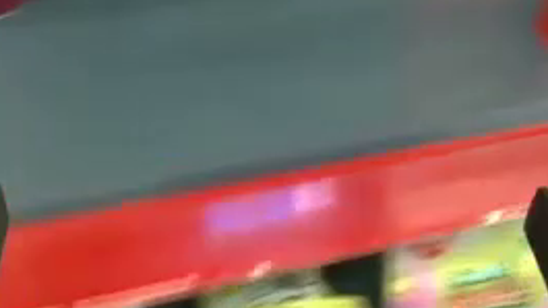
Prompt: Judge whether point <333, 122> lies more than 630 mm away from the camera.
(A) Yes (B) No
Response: B

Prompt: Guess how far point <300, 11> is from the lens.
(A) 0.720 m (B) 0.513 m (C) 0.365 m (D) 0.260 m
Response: C

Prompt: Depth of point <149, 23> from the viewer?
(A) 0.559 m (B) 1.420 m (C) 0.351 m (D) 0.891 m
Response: C

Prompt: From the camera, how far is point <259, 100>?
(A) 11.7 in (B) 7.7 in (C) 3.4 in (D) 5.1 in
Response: A

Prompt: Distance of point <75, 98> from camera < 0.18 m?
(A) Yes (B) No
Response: B

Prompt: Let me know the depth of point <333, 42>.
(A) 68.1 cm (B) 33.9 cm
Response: B

